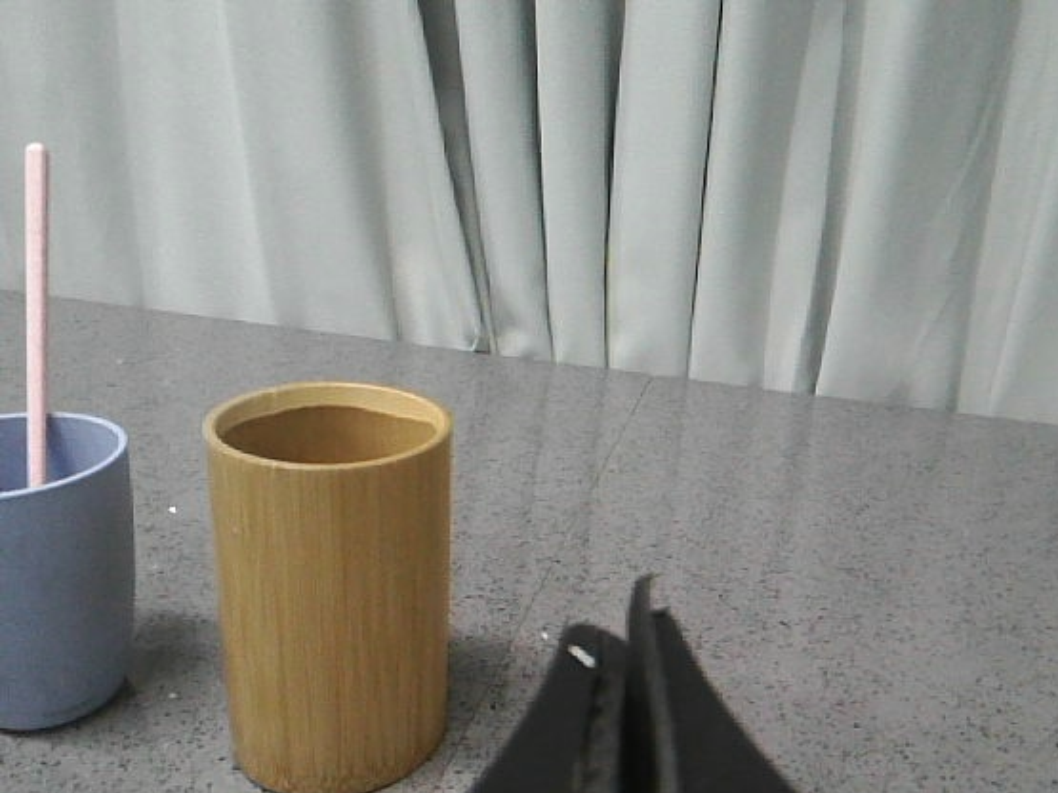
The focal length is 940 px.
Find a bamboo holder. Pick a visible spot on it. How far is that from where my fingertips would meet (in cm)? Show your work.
Where the fingertips would meet: at (628, 693), depth ≈ 11.7 cm
Bamboo holder: at (328, 471), depth ≈ 29.0 cm
Forward = object depth - fingertip depth = 29.0 - 11.7 = 17.3 cm
Right of the fingertips ≈ -8.8 cm
Down from the fingertips ≈ -2.1 cm
Distance = √(forward² + right² + down²) = √(17.3² + (-8.8)² + (-2.1)²) = 19.5 cm
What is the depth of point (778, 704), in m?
0.40
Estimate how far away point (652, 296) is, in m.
0.79
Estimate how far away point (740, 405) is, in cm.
74.8
